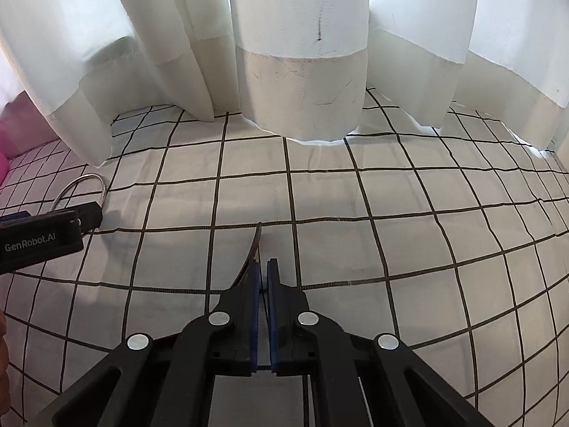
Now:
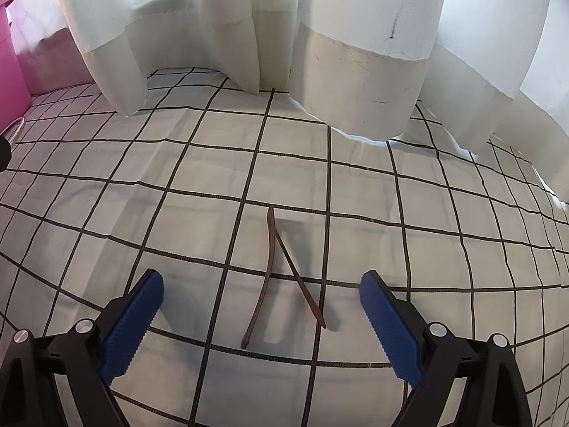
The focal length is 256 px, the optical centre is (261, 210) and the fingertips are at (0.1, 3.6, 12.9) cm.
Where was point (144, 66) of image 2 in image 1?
[105, 115]
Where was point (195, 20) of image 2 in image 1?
[142, 61]
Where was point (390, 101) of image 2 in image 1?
[334, 100]
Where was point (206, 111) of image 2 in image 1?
[167, 148]
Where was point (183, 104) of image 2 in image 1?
[146, 145]
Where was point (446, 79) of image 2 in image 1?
[390, 61]
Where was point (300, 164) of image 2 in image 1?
[260, 181]
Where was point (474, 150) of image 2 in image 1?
[436, 124]
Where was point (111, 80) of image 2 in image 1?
[75, 136]
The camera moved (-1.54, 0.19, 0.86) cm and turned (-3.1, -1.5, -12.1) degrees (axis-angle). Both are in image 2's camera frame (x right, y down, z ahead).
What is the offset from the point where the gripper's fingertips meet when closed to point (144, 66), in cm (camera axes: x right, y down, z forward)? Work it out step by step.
Match in image 1: (105, 115)
Lens distortion: too large to triangulate
Estimated depth ~ 23.4 cm
Right of the camera ~ -13.3 cm
Down from the camera ~ -16.3 cm
Offset = (right, down, depth) - fingertips = (-13.3, -16.3, 23.4) - (0.1, 3.6, 12.9) = (-13.4, -19.9, 10.5) cm
Would closing now pinch that exact spot? no
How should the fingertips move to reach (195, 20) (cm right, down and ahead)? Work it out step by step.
Match in image 1: (142, 61)
Lens distortion: too large to triangulate
Estimated depth ~ 19.2 cm
Right of the camera ~ -6.4 cm
Down from the camera ~ -18.5 cm
Offset = (right, down, depth) - fingertips = (-6.4, -18.5, 19.2) - (0.1, 3.6, 12.9) = (-6.5, -22.1, 6.3) cm
Would closing now pinch that exact spot? no
